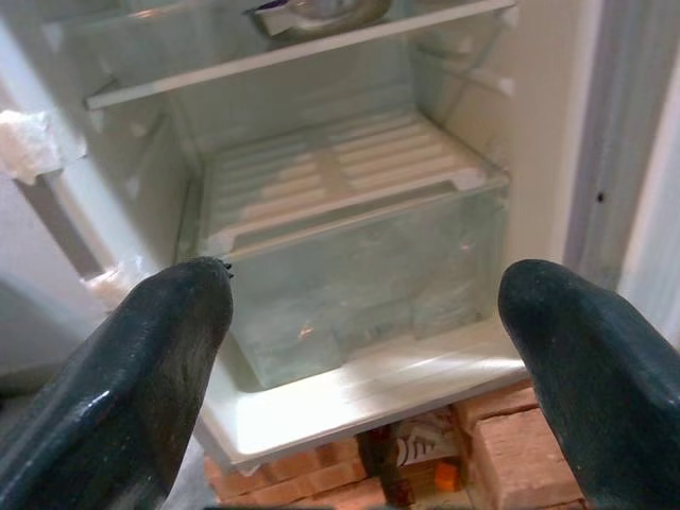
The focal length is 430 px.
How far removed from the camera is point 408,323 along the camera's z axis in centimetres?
59.5

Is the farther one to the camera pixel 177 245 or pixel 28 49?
pixel 177 245

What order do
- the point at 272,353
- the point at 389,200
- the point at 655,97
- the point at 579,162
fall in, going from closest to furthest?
the point at 655,97
the point at 579,162
the point at 389,200
the point at 272,353

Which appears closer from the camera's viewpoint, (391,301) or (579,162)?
(579,162)

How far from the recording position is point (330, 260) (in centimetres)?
50.0

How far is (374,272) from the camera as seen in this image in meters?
0.527

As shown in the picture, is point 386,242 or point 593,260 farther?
point 386,242

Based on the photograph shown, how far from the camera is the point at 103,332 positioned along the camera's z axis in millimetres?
65

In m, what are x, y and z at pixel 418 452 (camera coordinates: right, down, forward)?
(0.127, 0.329, 0.722)

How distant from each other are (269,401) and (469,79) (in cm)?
47.2

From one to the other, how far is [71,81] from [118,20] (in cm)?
6.2

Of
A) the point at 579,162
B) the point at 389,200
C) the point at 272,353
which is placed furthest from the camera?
the point at 272,353

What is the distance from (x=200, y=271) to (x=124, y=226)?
336mm

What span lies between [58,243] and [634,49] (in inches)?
17.23

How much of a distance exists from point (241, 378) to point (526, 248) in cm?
39.1

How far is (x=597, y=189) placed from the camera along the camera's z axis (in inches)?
14.35

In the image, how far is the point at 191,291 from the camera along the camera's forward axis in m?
0.077

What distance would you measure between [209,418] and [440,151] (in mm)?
402

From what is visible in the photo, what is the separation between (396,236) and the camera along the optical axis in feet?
1.643

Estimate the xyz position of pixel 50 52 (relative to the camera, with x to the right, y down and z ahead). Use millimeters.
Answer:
(-222, -154, 330)

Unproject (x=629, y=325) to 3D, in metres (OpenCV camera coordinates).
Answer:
(0.044, 0.011, 0.066)

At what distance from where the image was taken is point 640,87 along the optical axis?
0.301 m

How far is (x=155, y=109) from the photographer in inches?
21.22
